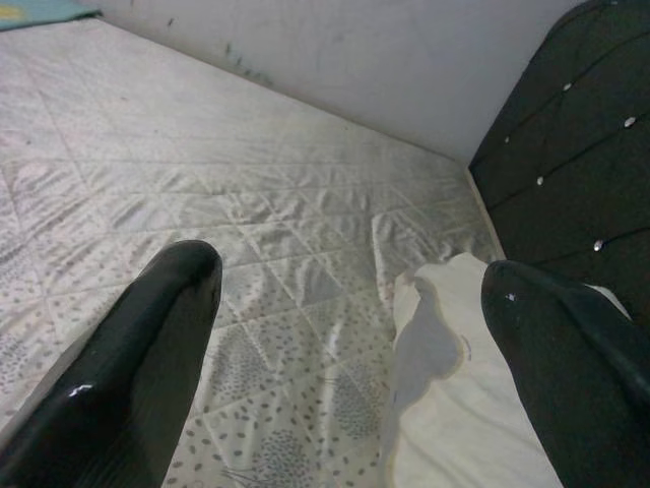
[request] How far is the point at column 547, row 399 away from the point at column 291, row 215 in mm?
[reply] 711
[request] How far is the point at column 425, row 147 away from the point at column 330, row 363 in mm?
[reply] 947
[request] How far is the point at column 336, row 466 away from the point at column 561, row 99 in mm?
[reply] 911
[request] What's the camera depth reading for the point at column 291, row 215 in mm?
[reply] 774
[request] Where along the depth axis is the point at column 561, row 99, counting from the camera in mm?
[reply] 935
